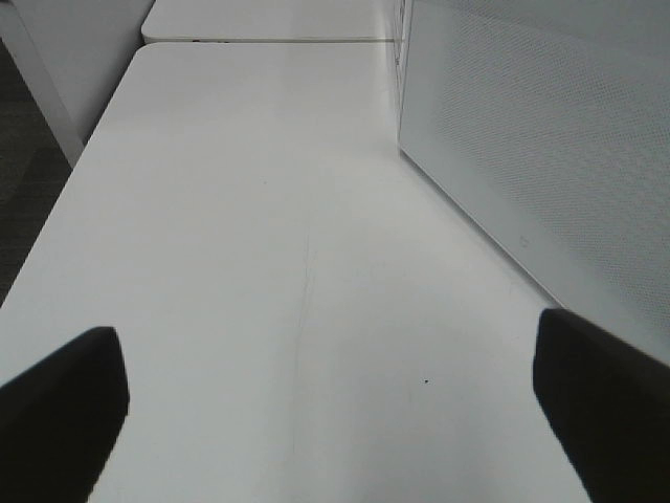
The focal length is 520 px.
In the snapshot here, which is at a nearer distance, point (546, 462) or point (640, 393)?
point (640, 393)

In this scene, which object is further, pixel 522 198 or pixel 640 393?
pixel 522 198

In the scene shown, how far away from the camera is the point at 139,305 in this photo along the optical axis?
0.42 metres

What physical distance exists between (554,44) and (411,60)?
159 millimetres

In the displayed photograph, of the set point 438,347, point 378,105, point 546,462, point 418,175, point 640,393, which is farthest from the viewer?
point 378,105

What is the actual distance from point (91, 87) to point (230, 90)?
0.16 meters

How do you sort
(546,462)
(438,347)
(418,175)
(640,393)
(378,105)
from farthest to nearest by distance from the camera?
(378,105)
(418,175)
(438,347)
(546,462)
(640,393)

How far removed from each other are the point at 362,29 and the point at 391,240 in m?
0.38

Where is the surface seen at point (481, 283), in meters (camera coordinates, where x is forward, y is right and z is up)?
(0.430, 0.123, -0.045)

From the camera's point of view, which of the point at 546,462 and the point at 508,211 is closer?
the point at 546,462

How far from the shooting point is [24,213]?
64.38 inches

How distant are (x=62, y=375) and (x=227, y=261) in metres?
0.36

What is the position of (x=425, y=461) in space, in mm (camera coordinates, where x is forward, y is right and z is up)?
(337, 60, -151)

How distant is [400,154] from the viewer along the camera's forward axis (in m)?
0.54

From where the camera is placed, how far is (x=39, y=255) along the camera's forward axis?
463 mm

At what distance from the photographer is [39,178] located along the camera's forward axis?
1.74 meters

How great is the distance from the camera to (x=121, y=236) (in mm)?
476

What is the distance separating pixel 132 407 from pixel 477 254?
0.30 m

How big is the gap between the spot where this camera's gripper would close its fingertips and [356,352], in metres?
0.28

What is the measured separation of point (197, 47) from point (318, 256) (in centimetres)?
39.9

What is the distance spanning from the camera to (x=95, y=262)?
0.46 m

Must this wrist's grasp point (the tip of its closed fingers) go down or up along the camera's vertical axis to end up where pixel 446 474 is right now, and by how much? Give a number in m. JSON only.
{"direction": "down", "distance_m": 0.124}

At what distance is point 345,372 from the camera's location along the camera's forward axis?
380mm

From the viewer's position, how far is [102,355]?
0.359ft

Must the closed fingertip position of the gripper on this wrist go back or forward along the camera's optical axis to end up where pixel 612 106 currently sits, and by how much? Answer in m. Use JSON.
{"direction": "forward", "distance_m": 0.175}

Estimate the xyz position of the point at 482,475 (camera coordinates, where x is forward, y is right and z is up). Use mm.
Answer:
(331, 94, -156)

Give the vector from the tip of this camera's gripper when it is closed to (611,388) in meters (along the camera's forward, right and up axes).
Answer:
(-0.028, 0.050, 0.003)
